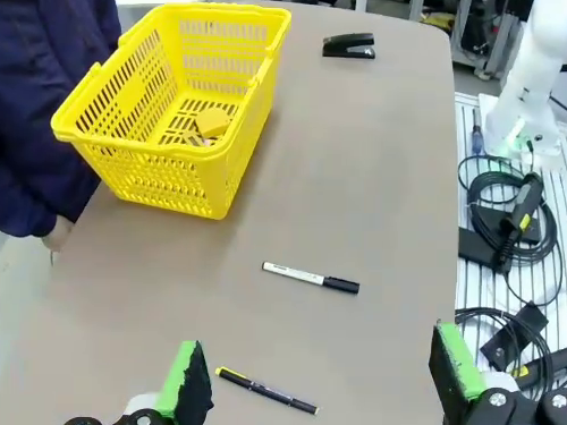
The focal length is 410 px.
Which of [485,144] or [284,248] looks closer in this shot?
[284,248]

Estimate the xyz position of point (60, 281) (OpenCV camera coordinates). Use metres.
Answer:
(-0.337, 0.103, 0.553)

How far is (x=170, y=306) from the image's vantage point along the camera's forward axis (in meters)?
0.535

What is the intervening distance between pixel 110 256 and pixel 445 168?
0.570 m

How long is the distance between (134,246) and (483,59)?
7.857ft

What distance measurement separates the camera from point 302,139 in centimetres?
71.5

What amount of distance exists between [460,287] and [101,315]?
1.995ft

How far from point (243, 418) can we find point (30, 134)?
23.26 inches

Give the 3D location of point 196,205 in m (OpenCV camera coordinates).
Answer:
(-0.123, -0.010, 0.574)

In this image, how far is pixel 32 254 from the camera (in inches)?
63.50

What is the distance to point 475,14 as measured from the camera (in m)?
2.312

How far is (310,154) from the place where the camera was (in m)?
0.694

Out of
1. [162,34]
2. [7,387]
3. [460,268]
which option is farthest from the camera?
[460,268]

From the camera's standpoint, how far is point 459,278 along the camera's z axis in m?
0.712

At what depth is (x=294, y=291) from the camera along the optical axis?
21.59 inches

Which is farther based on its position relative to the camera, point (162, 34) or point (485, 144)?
point (485, 144)

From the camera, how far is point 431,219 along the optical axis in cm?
61.7

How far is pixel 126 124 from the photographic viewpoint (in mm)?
630

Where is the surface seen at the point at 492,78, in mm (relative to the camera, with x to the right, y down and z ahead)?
(1341, -866, 2312)

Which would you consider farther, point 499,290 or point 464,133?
point 464,133

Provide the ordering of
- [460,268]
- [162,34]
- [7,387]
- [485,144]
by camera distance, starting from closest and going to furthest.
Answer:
[7,387] → [162,34] → [460,268] → [485,144]

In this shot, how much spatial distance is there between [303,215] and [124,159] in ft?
0.902

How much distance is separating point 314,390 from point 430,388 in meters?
0.148
